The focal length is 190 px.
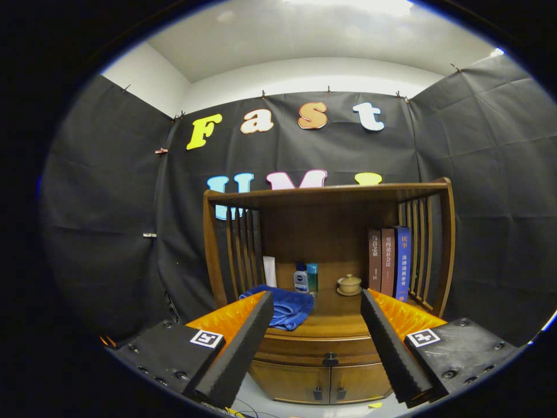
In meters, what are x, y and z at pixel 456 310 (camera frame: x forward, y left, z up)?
(0.496, -0.876, -0.613)

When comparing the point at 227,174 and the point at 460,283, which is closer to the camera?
the point at 460,283

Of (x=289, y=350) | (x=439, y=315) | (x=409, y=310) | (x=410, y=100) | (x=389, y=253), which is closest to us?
(x=409, y=310)

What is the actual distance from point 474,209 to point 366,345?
844 millimetres

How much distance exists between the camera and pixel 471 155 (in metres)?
0.522

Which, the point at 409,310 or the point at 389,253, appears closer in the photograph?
the point at 409,310

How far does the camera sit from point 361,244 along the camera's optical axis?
620 millimetres

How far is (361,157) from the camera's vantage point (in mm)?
928

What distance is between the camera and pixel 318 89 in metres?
1.060

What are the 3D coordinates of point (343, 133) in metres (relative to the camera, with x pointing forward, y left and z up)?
(0.965, -0.348, 0.501)

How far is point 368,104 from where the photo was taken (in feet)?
3.120

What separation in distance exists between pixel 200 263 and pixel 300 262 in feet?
2.522

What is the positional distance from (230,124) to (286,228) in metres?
0.923

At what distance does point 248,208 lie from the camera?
622 mm

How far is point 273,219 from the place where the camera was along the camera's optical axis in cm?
73.0

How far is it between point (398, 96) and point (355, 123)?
50.8 cm

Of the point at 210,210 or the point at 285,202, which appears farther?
the point at 285,202

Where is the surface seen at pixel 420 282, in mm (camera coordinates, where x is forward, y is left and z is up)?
(374, -379, -234)

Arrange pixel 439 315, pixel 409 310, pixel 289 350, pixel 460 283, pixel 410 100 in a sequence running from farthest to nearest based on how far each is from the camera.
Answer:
pixel 410 100 → pixel 460 283 → pixel 289 350 → pixel 439 315 → pixel 409 310

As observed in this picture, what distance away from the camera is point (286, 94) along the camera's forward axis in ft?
3.528

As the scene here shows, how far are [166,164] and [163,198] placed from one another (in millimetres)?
296

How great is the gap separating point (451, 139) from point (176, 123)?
1942mm

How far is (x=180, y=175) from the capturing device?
117.0cm
